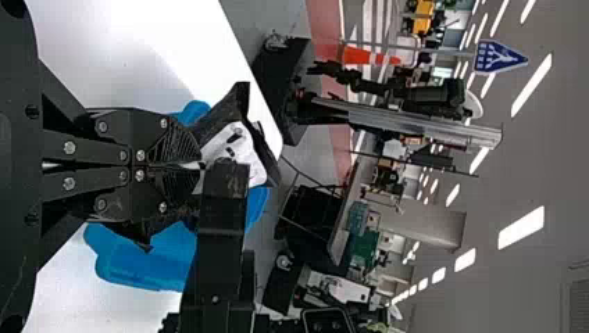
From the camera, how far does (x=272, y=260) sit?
3.198 metres

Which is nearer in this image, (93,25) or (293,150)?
(93,25)

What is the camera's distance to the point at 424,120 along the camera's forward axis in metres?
1.766

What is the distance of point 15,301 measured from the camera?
9.8 cm

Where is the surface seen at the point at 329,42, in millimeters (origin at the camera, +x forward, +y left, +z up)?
(3349, -392, 1378)

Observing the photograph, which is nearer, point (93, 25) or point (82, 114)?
point (82, 114)

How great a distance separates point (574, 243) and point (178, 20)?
12.166 feet

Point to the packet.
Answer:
[239,149]

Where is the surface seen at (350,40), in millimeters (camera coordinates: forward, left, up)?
(3827, -714, 1593)

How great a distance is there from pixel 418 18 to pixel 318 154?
19.692 feet

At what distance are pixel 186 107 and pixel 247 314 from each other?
0.260m

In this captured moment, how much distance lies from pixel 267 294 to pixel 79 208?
3.353 m

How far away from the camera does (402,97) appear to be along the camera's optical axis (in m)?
1.726

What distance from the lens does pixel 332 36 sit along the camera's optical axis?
3368 mm

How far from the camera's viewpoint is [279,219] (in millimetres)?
3038

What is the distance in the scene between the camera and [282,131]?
195.0 cm

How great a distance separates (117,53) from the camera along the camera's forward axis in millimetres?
346

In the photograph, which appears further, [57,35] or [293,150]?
[293,150]
